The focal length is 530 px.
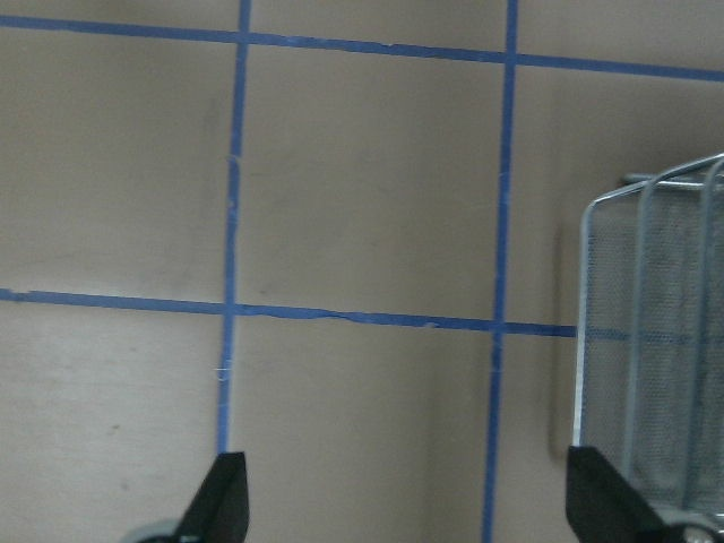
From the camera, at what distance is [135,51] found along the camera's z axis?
1.502 feet

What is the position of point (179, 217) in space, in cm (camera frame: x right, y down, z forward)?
(-16.3, -4.9, 46.4)

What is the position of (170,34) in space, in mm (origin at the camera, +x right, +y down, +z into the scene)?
(-169, -209, 459)

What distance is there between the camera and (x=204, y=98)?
0.46 metres

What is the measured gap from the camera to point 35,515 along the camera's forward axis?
1.537ft

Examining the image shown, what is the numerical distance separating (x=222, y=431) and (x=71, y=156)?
0.28m

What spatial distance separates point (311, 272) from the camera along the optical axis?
0.47 metres

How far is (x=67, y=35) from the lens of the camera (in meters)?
0.46

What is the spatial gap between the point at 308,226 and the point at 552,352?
9.78 inches

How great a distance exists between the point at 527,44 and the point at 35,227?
464mm

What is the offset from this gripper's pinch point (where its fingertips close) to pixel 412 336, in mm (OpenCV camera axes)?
(32, -1, 313)

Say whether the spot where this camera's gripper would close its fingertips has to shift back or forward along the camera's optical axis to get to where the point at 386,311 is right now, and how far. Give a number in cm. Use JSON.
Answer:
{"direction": "forward", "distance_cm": 31.2}

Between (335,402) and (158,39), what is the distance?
1.169ft

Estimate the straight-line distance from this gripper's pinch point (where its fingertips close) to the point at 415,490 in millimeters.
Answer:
350

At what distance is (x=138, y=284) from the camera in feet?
1.53

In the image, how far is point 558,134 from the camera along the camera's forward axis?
47.0cm

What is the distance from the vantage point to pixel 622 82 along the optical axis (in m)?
0.47

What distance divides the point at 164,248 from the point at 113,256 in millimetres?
45

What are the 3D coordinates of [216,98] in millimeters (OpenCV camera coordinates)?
(-129, -153, 461)

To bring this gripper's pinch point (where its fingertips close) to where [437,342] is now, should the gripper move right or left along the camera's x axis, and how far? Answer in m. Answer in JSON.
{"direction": "right", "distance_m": 0.054}

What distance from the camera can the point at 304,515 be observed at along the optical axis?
18.76 inches

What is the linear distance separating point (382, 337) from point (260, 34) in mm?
289
